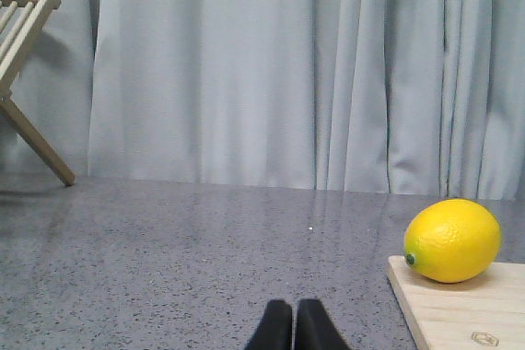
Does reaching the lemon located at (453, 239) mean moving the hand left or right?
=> Right.
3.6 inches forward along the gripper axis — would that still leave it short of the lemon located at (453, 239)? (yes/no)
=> Yes.
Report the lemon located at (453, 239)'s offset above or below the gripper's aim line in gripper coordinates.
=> 3.0 inches down.
